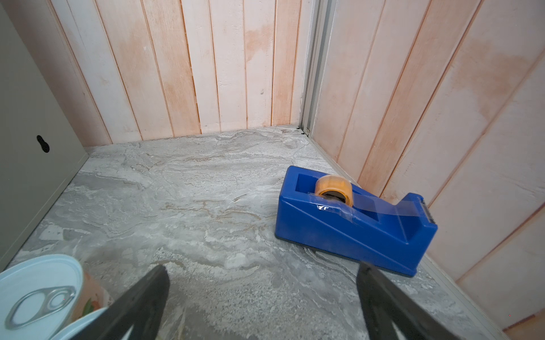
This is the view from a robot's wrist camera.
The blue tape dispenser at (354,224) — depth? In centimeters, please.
Close to 18.8 centimeters.
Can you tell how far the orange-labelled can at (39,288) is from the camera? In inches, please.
Estimated at 5.2 inches.
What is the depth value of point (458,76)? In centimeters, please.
I'd estimate 22.2 centimeters.
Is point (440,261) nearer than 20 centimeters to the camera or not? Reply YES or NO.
NO
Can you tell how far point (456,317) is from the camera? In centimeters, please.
It's 17.6 centimeters away.
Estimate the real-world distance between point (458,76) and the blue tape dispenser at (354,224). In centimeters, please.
Close to 21.0 centimeters.
